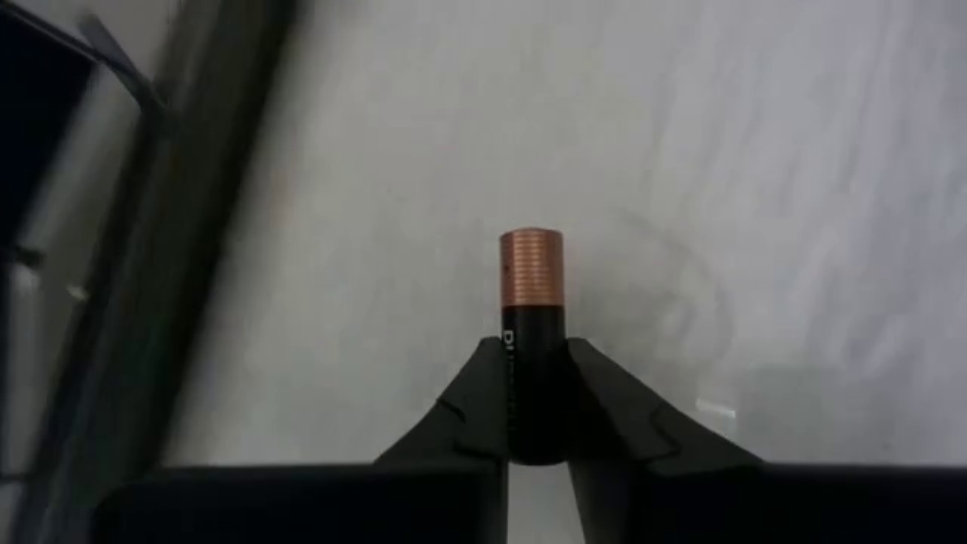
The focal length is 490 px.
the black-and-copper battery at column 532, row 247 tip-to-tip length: 44 mm
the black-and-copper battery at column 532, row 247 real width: 12 mm
